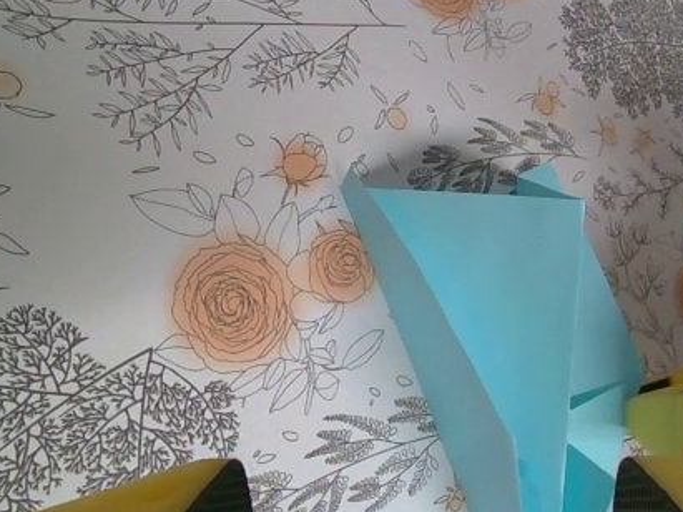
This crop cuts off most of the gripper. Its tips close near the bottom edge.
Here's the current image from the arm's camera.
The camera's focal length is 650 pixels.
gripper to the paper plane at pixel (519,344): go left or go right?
Right.

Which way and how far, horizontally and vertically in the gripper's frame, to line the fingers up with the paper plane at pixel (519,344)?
0.033 metres right; 0.058 metres down.

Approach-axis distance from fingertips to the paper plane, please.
~0.122 metres.

